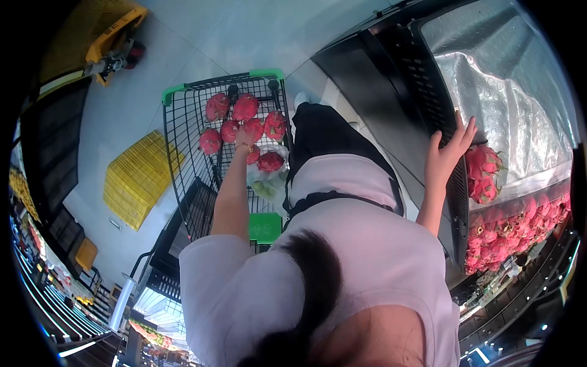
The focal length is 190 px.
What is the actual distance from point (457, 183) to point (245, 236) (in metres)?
0.61

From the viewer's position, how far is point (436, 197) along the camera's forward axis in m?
0.28

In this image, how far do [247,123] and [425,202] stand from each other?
618mm

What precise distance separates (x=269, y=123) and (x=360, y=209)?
54.2cm

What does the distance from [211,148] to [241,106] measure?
198mm

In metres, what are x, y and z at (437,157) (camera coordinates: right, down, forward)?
(0.243, -0.055, 0.254)

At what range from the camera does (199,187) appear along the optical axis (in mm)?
1075

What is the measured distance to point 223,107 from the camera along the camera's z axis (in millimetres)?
606

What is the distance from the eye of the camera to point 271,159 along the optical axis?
0.79m

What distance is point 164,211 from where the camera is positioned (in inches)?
61.36

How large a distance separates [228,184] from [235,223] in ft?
0.36

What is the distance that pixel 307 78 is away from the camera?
0.99 m

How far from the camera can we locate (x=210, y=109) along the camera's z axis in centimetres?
59.4

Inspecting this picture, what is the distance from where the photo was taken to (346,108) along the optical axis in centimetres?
112.8

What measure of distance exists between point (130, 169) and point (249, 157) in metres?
0.73

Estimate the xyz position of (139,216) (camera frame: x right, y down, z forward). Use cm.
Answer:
(-92.2, 15.7, 81.2)

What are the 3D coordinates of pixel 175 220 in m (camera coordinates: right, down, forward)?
(-0.738, 0.188, 0.967)

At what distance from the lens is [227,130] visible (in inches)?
26.18
